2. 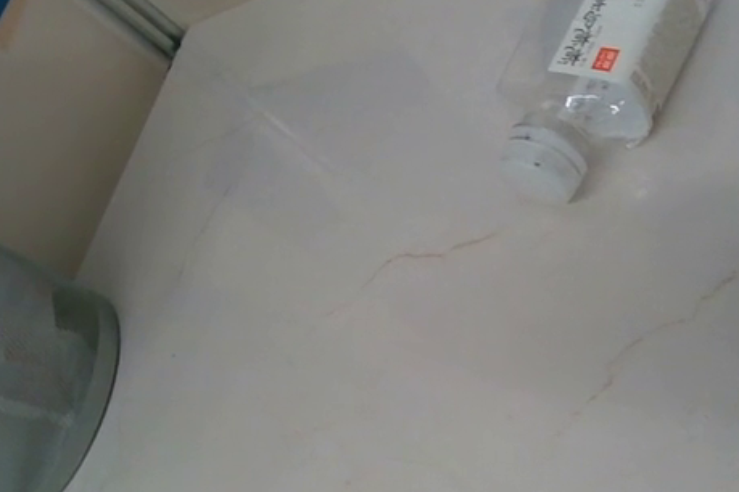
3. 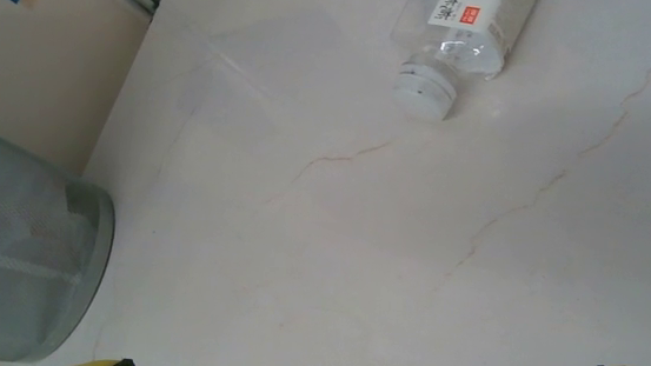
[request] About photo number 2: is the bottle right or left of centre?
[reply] right
